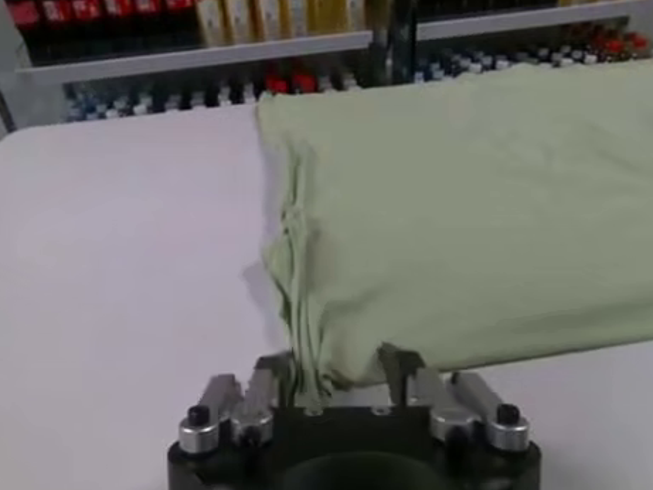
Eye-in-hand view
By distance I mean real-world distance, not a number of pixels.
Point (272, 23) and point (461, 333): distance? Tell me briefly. Best guess: 1134 mm.
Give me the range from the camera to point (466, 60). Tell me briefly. 1406 mm or so.
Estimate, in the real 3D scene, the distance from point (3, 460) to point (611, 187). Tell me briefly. About 415 mm, straight-line.
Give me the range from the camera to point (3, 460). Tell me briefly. About 211 mm from the camera.
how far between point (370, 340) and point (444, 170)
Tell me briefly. ~189 mm
